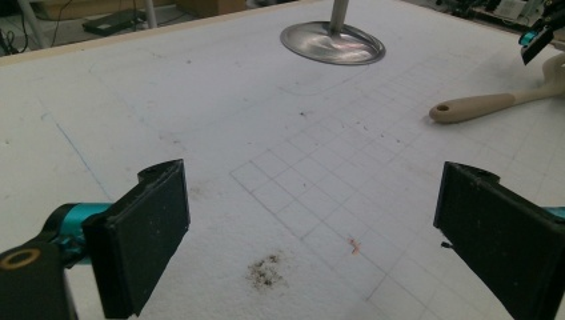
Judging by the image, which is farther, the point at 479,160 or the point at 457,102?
the point at 457,102

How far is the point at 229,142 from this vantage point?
0.234 meters

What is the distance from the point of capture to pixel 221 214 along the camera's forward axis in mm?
183

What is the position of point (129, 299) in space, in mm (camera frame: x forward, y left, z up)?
(64, 34, -31)

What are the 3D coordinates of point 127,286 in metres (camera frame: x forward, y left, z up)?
(0.063, 0.034, -0.028)

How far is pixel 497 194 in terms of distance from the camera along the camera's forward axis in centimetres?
7.6

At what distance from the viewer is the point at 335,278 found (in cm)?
15.9

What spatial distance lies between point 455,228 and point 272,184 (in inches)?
5.05

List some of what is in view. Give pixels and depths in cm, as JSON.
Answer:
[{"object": "spatula handle", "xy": [472, 106], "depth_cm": 28.4}]

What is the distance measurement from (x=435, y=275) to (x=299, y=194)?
0.310 feet

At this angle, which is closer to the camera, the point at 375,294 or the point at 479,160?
the point at 375,294

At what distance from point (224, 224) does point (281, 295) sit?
5.4 centimetres

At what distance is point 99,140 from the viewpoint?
0.730 feet

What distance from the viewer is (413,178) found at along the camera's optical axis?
22.3 centimetres

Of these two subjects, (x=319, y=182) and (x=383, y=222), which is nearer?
(x=383, y=222)

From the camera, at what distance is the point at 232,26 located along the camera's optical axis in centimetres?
42.7

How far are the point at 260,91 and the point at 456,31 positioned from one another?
42.6 cm

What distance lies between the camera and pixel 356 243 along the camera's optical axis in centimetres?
17.6
